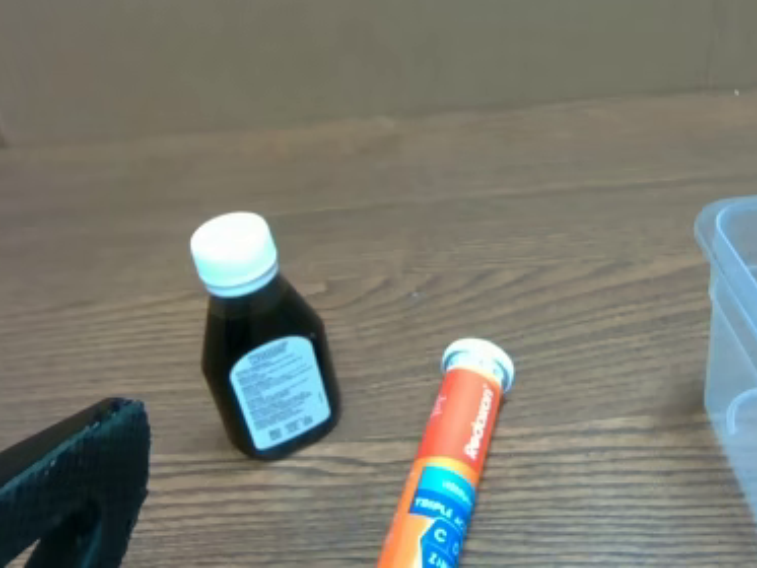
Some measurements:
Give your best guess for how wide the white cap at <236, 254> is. 0.030 m wide.
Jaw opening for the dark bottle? Looks like 0.047 m.
